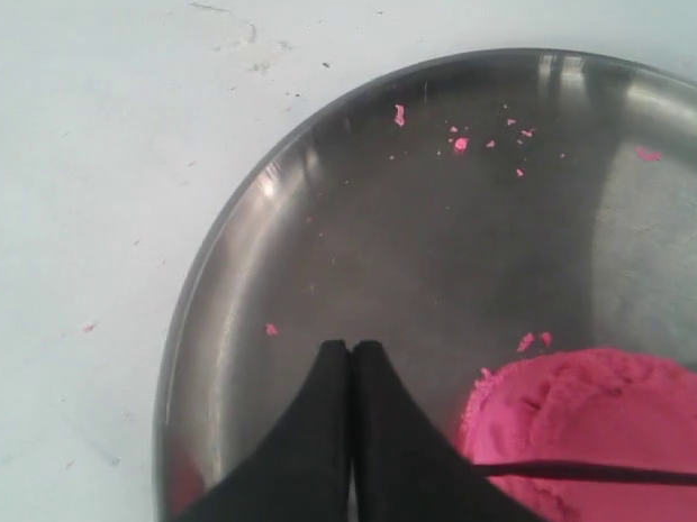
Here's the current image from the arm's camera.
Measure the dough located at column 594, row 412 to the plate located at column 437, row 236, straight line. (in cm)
8.0 cm
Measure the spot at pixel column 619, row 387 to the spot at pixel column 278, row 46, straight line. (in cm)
18.1 cm
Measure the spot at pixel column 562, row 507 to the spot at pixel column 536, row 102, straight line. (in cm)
15.2 cm
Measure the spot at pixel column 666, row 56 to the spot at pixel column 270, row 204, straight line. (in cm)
19.3 cm
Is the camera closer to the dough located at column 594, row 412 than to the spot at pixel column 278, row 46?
yes
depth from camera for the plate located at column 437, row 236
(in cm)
19.6 cm
